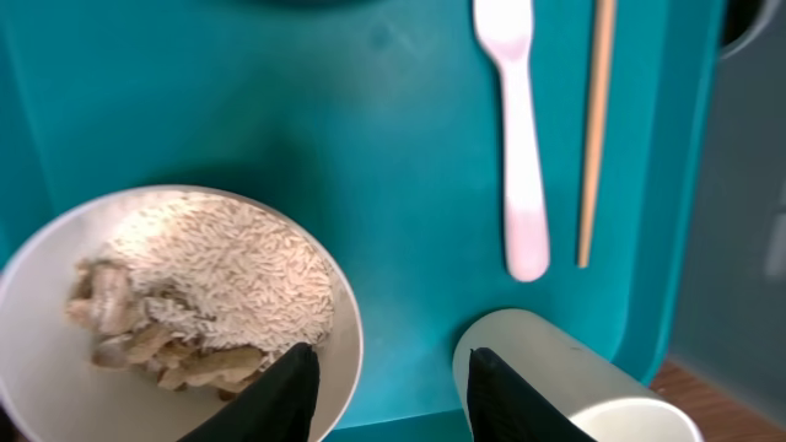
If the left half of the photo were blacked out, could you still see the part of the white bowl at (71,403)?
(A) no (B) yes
A
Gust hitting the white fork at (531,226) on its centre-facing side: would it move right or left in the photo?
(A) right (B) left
A
